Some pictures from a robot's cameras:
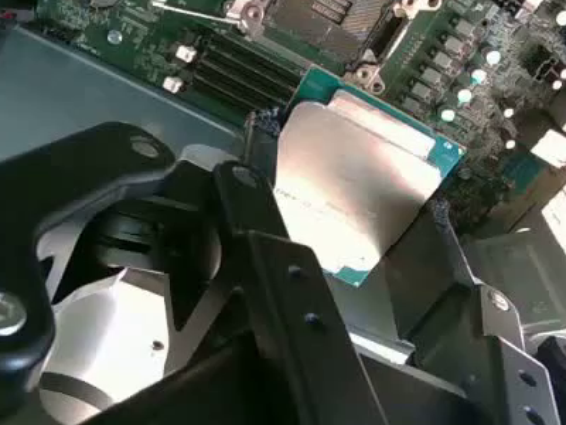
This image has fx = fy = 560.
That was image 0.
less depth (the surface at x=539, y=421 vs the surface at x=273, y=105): The surface at x=539, y=421.
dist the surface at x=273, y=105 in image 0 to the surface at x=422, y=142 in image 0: 0.194m.
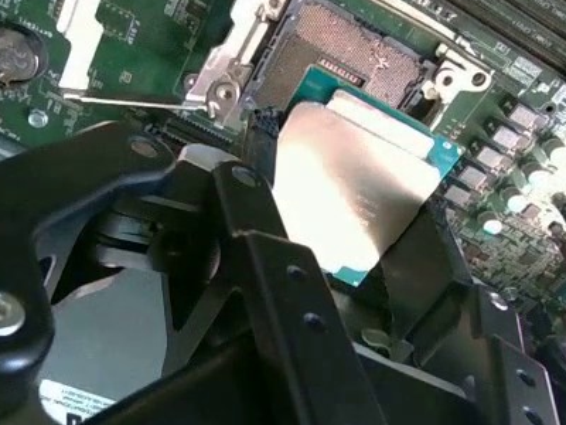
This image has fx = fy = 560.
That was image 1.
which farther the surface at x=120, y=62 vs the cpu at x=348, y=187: The surface at x=120, y=62.
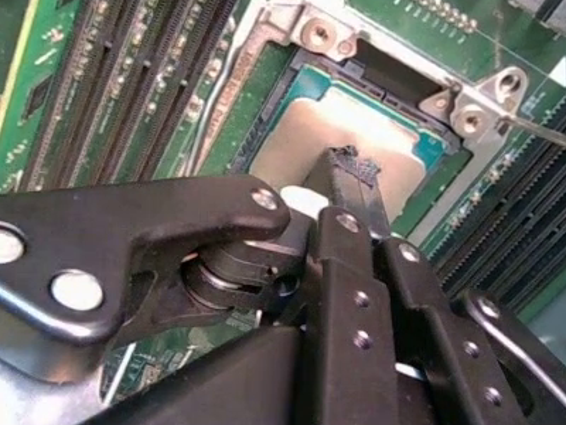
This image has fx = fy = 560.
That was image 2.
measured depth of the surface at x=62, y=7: 0.124m.
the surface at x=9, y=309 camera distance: 0.063m.
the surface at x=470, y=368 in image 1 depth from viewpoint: 0.100m.
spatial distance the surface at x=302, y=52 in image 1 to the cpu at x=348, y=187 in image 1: 0.081m.
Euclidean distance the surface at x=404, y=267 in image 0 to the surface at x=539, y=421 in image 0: 0.069m.
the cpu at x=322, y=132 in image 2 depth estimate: 0.150m.
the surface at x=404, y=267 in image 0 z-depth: 0.151m.
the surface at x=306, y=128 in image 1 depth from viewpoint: 0.138m.
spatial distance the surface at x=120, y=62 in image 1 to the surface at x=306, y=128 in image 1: 0.113m.
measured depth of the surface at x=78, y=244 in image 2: 0.076m.
